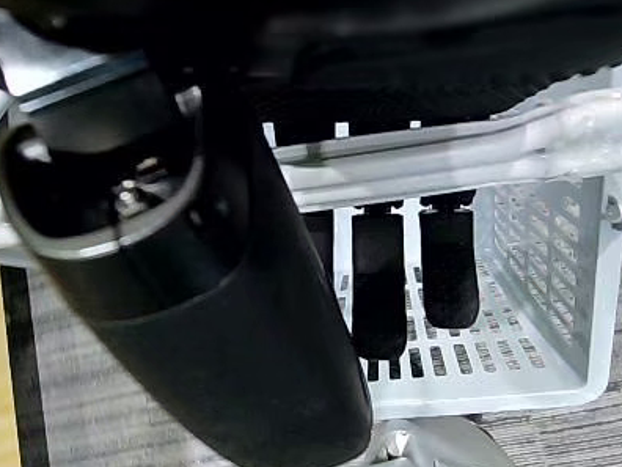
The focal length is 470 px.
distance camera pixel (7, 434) 0.593 m from the camera.
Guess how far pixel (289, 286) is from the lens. The camera is 0.062 m from pixel (289, 286).
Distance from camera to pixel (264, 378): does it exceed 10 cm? no
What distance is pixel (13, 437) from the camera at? It's about 0.599 m away.
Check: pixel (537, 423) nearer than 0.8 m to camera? yes
